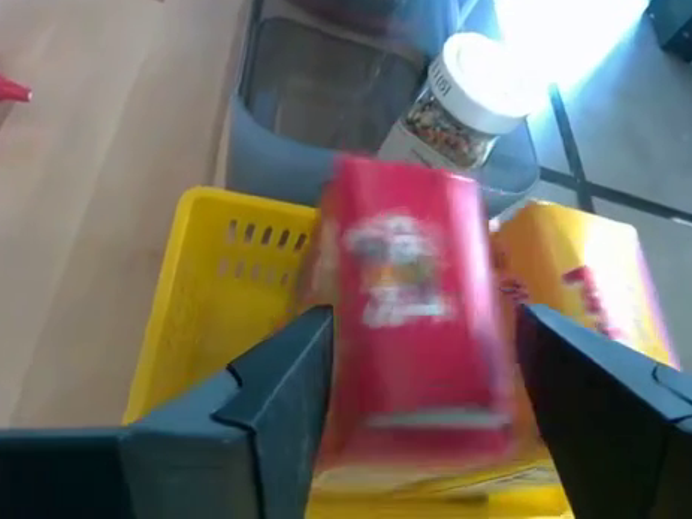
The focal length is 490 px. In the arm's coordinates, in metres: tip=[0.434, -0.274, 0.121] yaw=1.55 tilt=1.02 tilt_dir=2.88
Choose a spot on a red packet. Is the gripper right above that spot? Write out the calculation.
Red packet: pixel (408, 317)
Where the gripper would land: (437, 328)
Offset right in the picture ≈ -0.009 m
Offset up in the picture ≈ 0.000 m
Picture right, in the arm's axes = (cos(yaw), sin(yaw)) = (cos(1.55), sin(1.55)) = (0.021, 1.000)
Picture up, in the arm's axes = (-sin(yaw), cos(yaw)) = (-1.000, 0.021)
Move = offset right * picture right + offset up * picture up = -0.009 * (0.021, 1.000) + 0.000 * (-1.000, 0.021) = (0.000, -0.009) m
New position = tip + move = (0.434, -0.274) + (0.000, -0.009) = (0.434, -0.283) m
Length of the move = sqrt(0.000^2 + (-0.009)^2) = 0.009 m
Lined up (within 0.02 m)? 0.009 < 0.02, so yes
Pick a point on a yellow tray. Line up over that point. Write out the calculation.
Yellow tray: pixel (207, 286)
Where the gripper would land: (437, 328)
Offset right in the picture ≈ -0.053 m
Offset up in the picture ≈ 0.059 m
Picture right, in the arm's axes = (cos(yaw), sin(yaw)) = (cos(1.55), sin(1.55)) = (0.021, 1.000)
Picture up, in the arm's axes = (-sin(yaw), cos(yaw)) = (-1.000, 0.021)
Move = offset right * picture right + offset up * picture up = -0.053 * (0.021, 1.000) + 0.059 * (-1.000, 0.021) = (-0.060, -0.052) m
New position = tip + move = (0.434, -0.274) + (-0.060, -0.052) = (0.374, -0.326) m
Length of the move = sqrt((-0.060)^2 + (-0.052)^2) = 0.079 m
Lined up before moving (within 0.02 m)? 0.079 >= 0.02, so no
